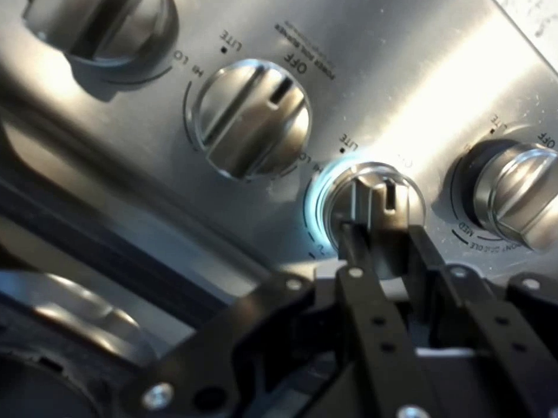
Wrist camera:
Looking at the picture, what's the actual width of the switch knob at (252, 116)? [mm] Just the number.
41
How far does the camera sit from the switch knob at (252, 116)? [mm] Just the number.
137
